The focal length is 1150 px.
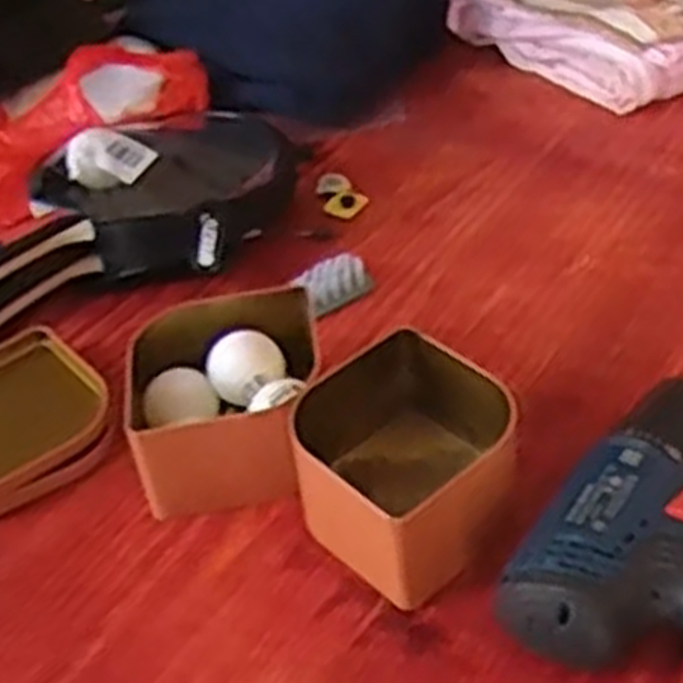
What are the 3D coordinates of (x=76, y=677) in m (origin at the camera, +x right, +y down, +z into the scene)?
(-0.119, 0.151, 0.529)

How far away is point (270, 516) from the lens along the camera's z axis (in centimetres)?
58.5

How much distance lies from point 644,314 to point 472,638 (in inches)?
9.45

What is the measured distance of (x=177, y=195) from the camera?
72.8 cm

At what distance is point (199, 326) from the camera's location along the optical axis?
0.619 m

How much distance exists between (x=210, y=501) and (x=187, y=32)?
482mm

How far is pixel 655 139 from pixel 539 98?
0.106 meters

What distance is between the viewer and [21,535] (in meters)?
0.594

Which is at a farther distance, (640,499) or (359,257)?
(359,257)

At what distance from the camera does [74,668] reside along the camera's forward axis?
0.531 meters

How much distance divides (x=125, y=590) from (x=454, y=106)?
0.487m

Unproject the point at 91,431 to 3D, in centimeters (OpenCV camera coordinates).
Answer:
(-13.4, 4.8, 62.6)

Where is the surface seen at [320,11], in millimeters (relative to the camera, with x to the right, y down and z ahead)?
(-16, -253, 876)

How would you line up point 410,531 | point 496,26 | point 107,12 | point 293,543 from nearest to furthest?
point 410,531, point 293,543, point 496,26, point 107,12

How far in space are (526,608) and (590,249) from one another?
1.013 feet

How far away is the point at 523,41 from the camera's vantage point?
3.007 feet

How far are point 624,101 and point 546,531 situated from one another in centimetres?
44.9

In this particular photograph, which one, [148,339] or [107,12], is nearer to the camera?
[148,339]

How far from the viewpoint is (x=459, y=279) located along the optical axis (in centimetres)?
71.3

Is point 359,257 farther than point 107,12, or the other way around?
point 107,12

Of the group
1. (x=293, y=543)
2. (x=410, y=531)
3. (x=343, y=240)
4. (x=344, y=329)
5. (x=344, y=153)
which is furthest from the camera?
(x=344, y=153)

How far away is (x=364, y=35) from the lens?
877 millimetres

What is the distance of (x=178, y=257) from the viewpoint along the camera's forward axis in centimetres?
71.7
